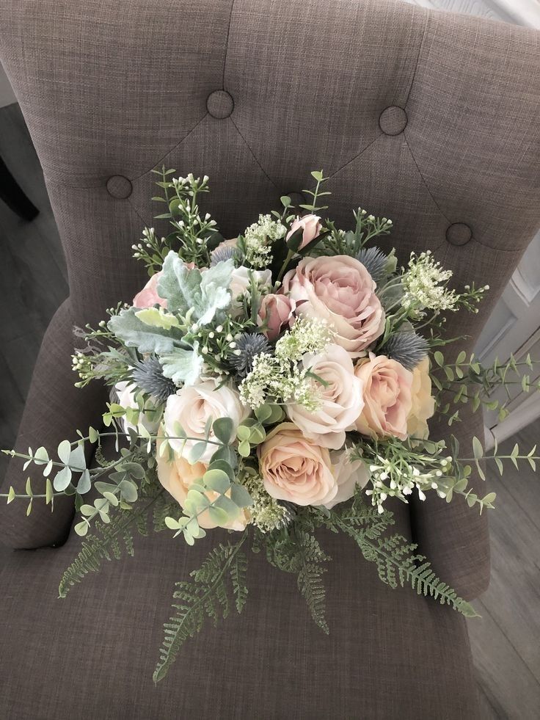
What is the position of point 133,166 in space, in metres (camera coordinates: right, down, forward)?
(-0.16, -0.23, 0.64)

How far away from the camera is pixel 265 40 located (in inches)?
22.6

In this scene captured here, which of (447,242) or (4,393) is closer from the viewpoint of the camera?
(447,242)

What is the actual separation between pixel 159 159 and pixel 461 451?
22.2 inches

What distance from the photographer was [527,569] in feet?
4.03

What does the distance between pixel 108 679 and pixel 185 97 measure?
727 mm

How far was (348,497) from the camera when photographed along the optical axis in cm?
54

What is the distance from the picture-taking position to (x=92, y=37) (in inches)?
22.3

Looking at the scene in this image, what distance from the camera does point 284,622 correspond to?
2.50 ft

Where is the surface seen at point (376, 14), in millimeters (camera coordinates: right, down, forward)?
(109, -356, 568)

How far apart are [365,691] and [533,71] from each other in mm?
765

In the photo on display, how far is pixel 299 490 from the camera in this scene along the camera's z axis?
468mm

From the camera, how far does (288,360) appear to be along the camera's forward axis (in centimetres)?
47

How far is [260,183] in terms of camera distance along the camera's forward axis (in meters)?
0.65

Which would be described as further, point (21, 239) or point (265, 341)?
point (21, 239)

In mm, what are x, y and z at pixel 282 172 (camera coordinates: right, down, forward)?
(15, -219, 646)

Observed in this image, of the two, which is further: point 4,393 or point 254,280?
point 4,393

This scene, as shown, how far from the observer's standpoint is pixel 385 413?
48 centimetres

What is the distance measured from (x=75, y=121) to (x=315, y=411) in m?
0.43

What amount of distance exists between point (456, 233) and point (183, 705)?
0.69 m

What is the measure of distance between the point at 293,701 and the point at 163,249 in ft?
1.98

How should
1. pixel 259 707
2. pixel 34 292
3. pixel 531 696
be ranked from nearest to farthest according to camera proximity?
pixel 259 707 → pixel 531 696 → pixel 34 292

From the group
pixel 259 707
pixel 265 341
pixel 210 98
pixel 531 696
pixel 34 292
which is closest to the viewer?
pixel 265 341
